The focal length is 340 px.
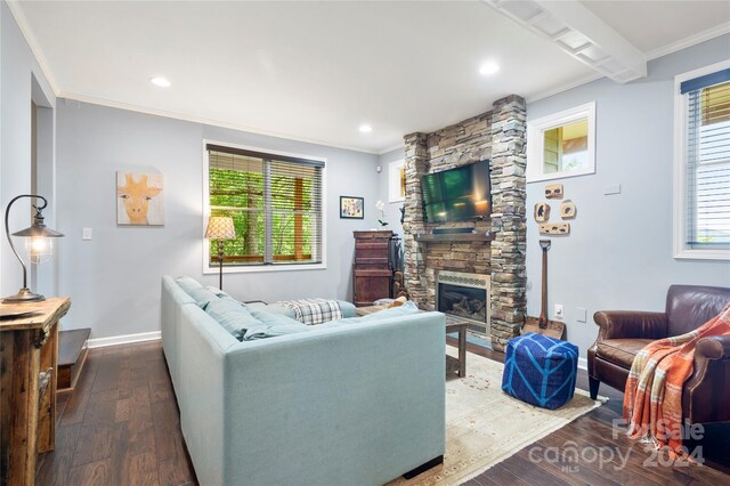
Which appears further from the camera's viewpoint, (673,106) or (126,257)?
(126,257)

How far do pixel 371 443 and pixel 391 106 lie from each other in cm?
345

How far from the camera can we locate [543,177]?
11.6ft

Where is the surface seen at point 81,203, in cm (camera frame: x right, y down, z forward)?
(-303, -42, 367)

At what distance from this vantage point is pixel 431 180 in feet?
15.3

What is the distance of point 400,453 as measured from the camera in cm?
159

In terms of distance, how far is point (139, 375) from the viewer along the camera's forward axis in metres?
2.97

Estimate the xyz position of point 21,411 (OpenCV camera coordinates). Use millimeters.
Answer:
(-1350, 661, 1352)

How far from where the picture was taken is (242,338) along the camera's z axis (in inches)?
54.4

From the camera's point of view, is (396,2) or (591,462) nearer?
(591,462)

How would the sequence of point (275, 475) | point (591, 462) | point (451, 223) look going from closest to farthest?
point (275, 475)
point (591, 462)
point (451, 223)

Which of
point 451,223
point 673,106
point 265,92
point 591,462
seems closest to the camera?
point 591,462

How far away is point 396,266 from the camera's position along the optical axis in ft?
17.5

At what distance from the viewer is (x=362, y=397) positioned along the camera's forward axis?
1.45 m

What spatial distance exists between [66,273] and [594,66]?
5.30 m

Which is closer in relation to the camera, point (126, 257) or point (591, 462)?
point (591, 462)

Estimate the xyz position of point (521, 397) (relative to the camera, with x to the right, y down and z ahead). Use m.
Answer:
(1.13, 1.11, 2.48)

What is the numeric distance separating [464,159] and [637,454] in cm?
331

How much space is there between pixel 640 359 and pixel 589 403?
22.9 inches

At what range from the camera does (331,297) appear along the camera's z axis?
5371 mm

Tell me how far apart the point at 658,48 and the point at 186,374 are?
4.04 metres

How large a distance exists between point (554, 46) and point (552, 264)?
1.97 m

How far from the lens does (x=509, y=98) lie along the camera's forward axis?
362 cm
